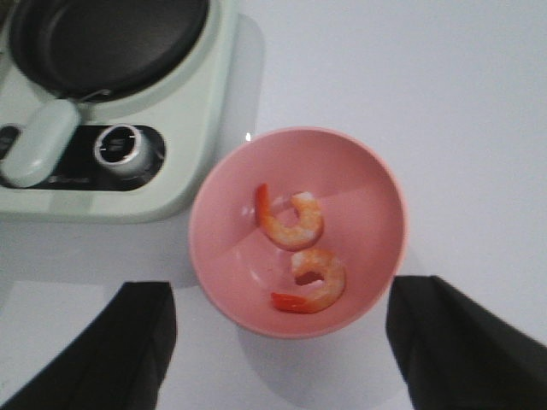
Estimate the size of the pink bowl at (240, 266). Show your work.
Actual span ≈ 12.9 cm
Edge pixels: (190, 232), (405, 232)
Span in pixels = 405 - 190 = 215 px
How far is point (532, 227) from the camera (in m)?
0.287
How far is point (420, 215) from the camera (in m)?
0.302
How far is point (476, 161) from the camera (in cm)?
31.1
